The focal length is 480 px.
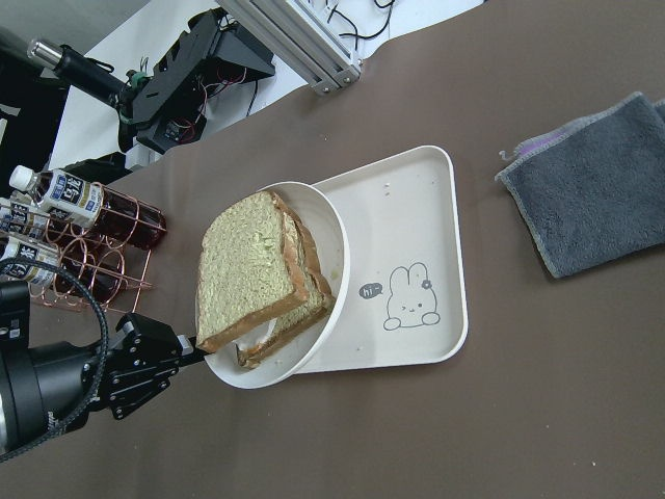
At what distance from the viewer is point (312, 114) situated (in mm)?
638

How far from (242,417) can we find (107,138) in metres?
0.933

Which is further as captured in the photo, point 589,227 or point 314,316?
point 314,316

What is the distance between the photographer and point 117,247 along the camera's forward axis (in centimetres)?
73.4

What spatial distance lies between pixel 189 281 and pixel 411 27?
0.500 m

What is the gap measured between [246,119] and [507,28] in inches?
15.23

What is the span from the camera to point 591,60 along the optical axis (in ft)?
1.415

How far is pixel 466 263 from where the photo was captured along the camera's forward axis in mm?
446

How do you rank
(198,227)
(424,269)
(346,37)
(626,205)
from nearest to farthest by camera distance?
1. (626,205)
2. (424,269)
3. (198,227)
4. (346,37)

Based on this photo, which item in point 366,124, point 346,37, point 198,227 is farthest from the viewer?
point 346,37

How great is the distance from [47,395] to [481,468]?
0.345 meters

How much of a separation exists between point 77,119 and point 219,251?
112.9 cm

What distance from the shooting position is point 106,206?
2.233ft

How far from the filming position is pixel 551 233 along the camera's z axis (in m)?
0.398

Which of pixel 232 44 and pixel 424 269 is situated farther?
pixel 232 44

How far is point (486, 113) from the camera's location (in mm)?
480

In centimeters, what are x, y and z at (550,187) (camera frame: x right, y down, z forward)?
(18.5, -5.2, 41.1)

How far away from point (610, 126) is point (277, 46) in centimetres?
35.4

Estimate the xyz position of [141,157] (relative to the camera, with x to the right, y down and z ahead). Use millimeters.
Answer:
(-405, -191, 1013)

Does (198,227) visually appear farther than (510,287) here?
Yes

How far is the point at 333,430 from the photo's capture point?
0.479 m

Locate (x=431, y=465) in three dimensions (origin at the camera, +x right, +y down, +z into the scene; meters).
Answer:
(0.084, 0.186, 0.412)

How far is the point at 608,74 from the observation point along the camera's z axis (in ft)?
1.373
